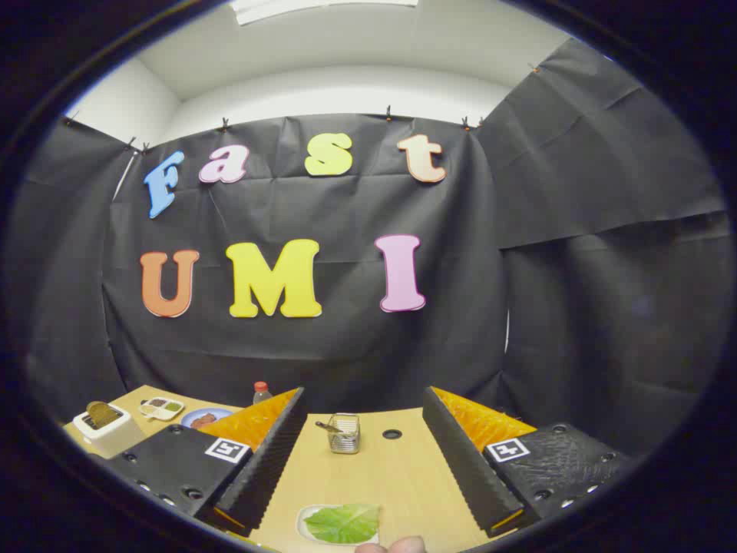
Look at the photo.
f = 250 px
Taking 200 cm as the threshold, is the point at [490, 160] beyond it from the camera? Write 1 for yes and 0 for no.
=> 0
Taking 50 cm as the threshold, is the point at [342, 226] beyond it from the camera? Write 1 for yes and 0 for no.
=> 1
Taking 120 cm as the threshold, is the point at [294, 246] beyond it from the camera? Write 1 for yes and 0 for no.
=> 0
Taking 40 cm as the threshold, is the point at [309, 319] beyond it from the camera? Write 1 for yes and 0 for no.
=> 1
Taking 40 cm as the threshold, is the point at [520, 323] beyond it from the camera? Write 1 for yes and 0 for no.
=> 1
Taking 60 cm as the threshold, is the point at [441, 291] beyond it from the camera? Write 1 for yes and 0 for no.
=> 1
How far apart, point to point, are the point at [441, 291] and the point at [342, 226]? Use a full sentence.
=> The vector from the point at [441, 291] to the point at [342, 226] has a length of 46.3 cm.
